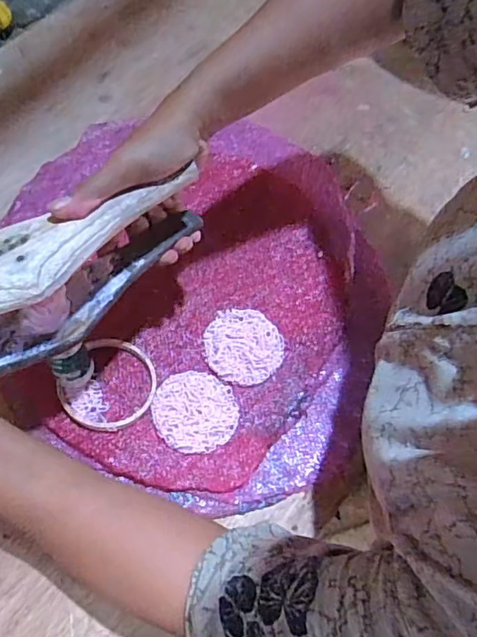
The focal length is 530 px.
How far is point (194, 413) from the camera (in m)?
0.477
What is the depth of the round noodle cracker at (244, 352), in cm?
51.0
